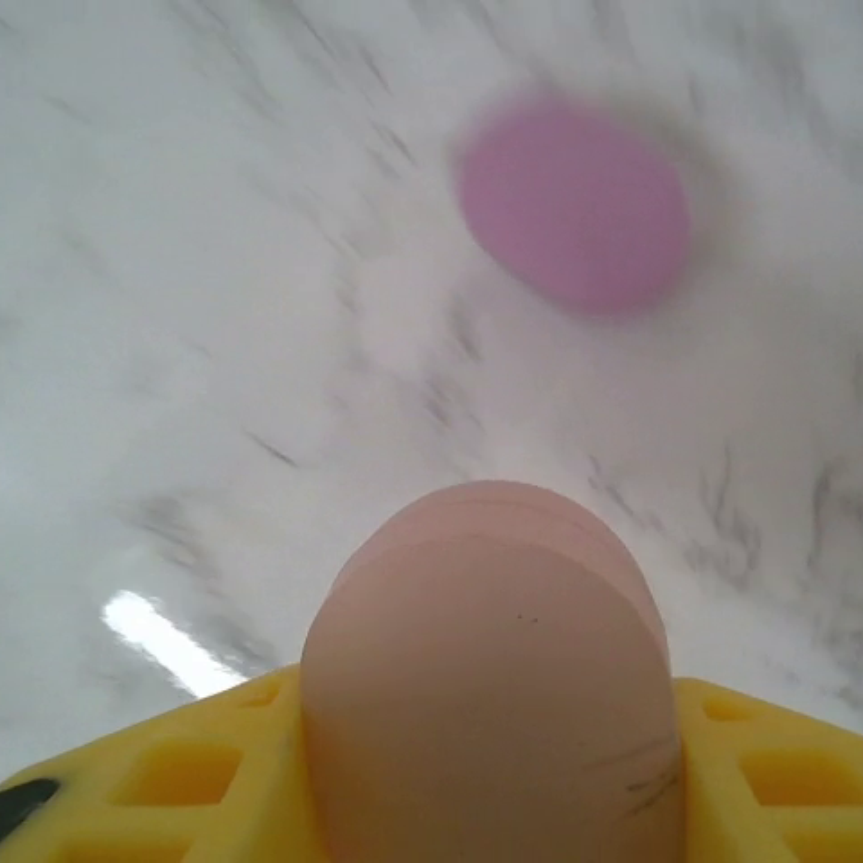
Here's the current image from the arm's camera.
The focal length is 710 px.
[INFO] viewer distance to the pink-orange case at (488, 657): 7.3 centimeters
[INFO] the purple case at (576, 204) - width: 5.9 centimeters
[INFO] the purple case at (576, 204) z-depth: 16.0 centimeters
